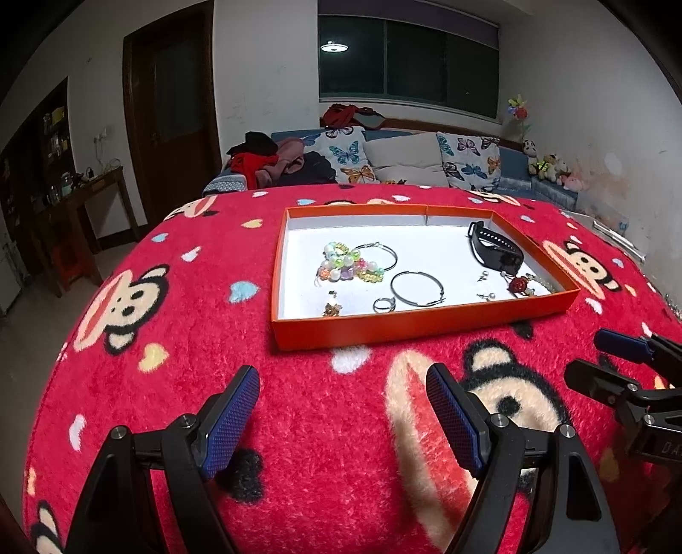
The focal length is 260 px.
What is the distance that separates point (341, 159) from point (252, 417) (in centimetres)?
172.8

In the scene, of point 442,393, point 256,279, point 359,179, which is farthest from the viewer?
point 359,179

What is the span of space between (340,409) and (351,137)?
1.806 meters

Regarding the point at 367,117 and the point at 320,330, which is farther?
the point at 367,117

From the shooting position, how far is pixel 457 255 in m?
0.278

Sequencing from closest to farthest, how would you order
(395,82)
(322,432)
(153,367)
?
(322,432) → (153,367) → (395,82)

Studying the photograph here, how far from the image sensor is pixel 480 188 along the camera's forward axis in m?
1.661

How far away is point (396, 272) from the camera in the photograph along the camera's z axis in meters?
0.249

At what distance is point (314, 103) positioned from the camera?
5.134 feet

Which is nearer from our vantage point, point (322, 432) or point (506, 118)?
point (322, 432)

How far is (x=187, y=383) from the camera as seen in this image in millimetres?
153

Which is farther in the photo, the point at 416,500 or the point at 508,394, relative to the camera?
the point at 508,394

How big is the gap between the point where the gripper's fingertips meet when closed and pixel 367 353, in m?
0.051

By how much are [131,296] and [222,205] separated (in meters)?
0.266

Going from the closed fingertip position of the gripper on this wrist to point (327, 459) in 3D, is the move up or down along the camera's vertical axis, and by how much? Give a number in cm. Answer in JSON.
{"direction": "down", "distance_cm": 5.3}

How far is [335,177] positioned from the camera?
137.6 centimetres

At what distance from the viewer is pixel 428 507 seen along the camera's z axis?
96 millimetres

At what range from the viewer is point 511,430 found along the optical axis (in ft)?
0.208

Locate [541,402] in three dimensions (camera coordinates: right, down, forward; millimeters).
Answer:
(141, 76, 134)

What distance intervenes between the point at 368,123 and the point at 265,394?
79.64 inches

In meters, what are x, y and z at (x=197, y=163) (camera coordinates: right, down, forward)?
(-1.230, -1.132, 1.785)

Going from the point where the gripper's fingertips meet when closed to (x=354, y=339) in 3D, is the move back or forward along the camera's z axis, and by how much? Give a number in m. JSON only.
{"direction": "forward", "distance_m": 0.045}

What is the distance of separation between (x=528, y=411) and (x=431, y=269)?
16.6 cm

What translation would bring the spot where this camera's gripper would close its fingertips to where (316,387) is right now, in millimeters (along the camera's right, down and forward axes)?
(-16, 22, 27)

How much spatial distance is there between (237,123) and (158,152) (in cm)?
84.1

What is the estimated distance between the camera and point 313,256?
0.268m

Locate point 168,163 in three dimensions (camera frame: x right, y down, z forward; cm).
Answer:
(-153.5, -117.8, 171.6)
